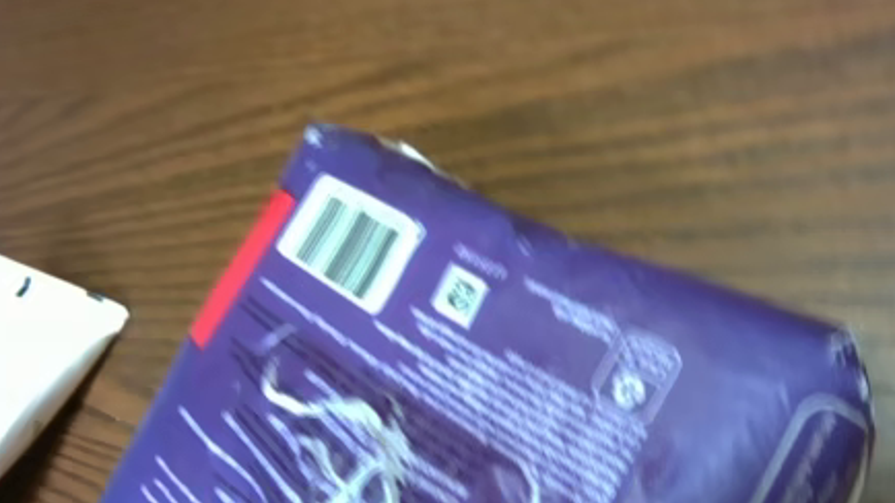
Operator: Imagine sliding the barcode at pixel [349, 240] to where the purple pack at pixel [518, 440] is: how far left/right, up/down and forward/back does it go, by the camera's axes?
[A] right: 3.4 cm, then up: 3.5 cm, then back: 2.7 cm
[B] left: 3.4 cm, then down: 3.5 cm, then back: 2.7 cm
[C] left: 3.4 cm, then up: 3.5 cm, then back: 2.7 cm
[D] right: 3.4 cm, then down: 3.5 cm, then back: 2.7 cm
Robot: D
Operator: Does the width of the barcode fall short of 4 cm?
[A] Yes
[B] No
Robot: A
